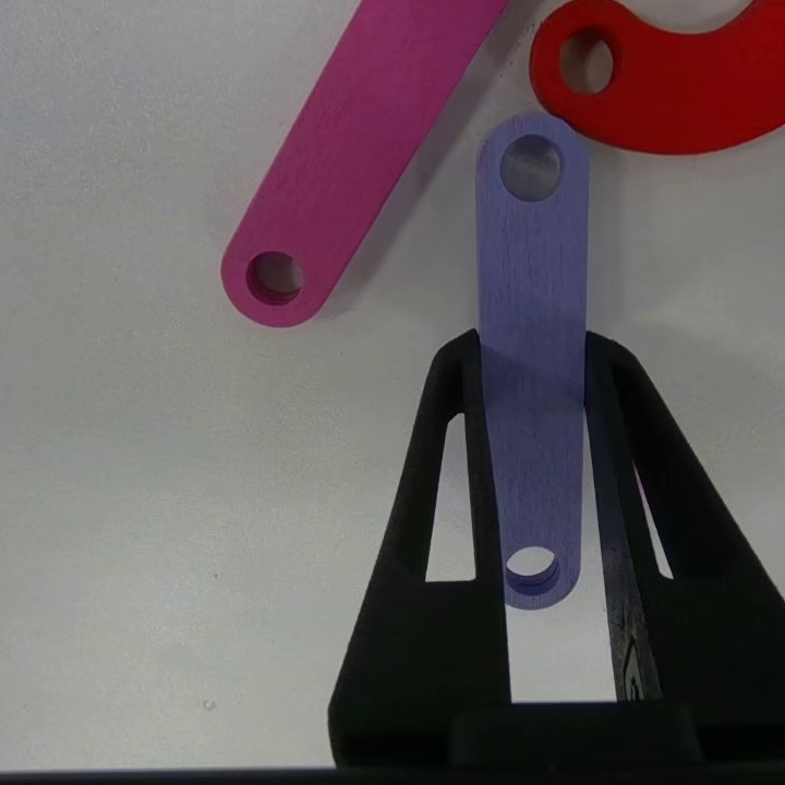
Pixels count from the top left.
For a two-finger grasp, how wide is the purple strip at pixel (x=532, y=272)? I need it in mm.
17 mm wide.
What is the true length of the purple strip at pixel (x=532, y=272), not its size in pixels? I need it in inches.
3.3 in or so.
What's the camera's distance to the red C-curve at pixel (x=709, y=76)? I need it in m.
Close to 0.113 m.
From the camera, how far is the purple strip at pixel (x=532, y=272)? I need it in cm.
11.0 cm from the camera.
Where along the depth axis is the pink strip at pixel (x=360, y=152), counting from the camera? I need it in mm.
It's 112 mm away.
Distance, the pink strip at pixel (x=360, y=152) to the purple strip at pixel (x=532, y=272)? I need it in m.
0.034 m
